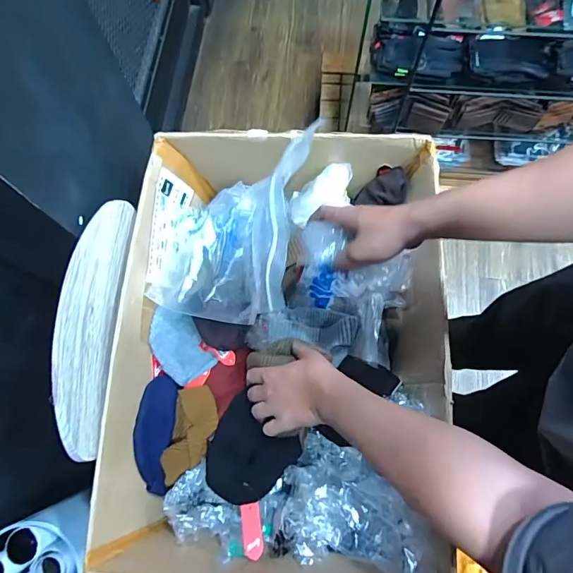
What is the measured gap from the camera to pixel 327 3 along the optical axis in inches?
74.71

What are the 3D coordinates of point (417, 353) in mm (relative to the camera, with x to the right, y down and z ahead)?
(229, 116, 721)

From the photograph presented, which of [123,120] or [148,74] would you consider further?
[148,74]

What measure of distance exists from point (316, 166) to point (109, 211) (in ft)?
1.271

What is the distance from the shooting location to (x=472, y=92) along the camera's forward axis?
3.651ft

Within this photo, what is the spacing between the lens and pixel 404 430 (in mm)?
449

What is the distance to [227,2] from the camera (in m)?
1.911

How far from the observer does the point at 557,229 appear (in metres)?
0.410

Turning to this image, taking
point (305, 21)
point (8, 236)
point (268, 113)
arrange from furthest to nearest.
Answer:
point (305, 21), point (268, 113), point (8, 236)

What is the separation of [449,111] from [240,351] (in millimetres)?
925

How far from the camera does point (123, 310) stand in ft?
2.212

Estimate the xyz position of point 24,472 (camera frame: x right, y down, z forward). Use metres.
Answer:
(-0.540, 0.383, 0.850)

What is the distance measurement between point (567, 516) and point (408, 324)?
1.591 feet

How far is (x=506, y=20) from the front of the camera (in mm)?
1138

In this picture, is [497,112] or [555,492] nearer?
[555,492]

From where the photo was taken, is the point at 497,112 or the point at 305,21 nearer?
the point at 497,112

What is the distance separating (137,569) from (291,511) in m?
0.224

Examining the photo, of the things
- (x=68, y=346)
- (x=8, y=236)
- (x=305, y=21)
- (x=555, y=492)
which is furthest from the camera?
(x=305, y=21)

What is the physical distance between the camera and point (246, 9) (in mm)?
1916

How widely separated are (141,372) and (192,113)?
4.683 ft

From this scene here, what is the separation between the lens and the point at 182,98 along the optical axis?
5.819 feet

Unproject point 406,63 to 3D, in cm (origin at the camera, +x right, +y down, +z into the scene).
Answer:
(30.4, -56.7, 104.8)

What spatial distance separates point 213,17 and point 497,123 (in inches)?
52.96
